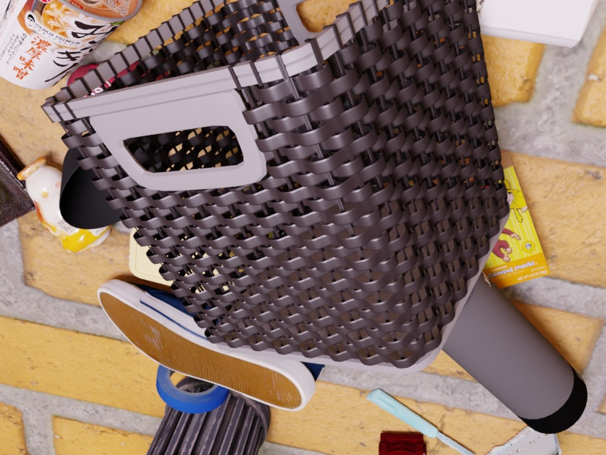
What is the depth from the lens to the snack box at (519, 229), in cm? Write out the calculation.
Edges: (502, 151), (544, 276)
Real span parallel to the image plane: about 13.4 cm
Apparent span = sqrt((544 - 502)^2 + (276 - 151)^2) = 132 px
Focal length: about 670 px
Depth = focal length * real span / apparent span = 670 * 13.4 / 132 = 68.0 cm
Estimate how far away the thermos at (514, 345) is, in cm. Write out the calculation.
Edges: (460, 311), (580, 418)
Real span parallel to the image plane: about 16.6 cm
Apparent span = sqrt((580 - 460)^2 + (418 - 311)^2) = 161 px
Depth = focal length * real span / apparent span = 670 * 16.6 / 161 = 69.1 cm
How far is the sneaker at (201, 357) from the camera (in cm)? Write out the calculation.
Edges: (98, 292), (310, 400)
Real span parallel to the image plane: about 27.5 cm
Apparent span = sqrt((310 - 98)^2 + (400 - 292)^2) = 238 px
Depth = focal length * real span / apparent span = 670 * 27.5 / 238 = 77.4 cm
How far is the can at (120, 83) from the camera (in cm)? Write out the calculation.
Edges: (62, 89), (165, 64)
Real span parallel to the image plane: about 10.4 cm
Apparent span = sqrt((165 - 62)^2 + (89 - 64)^2) = 106 px
Depth = focal length * real span / apparent span = 670 * 10.4 / 106 = 65.7 cm
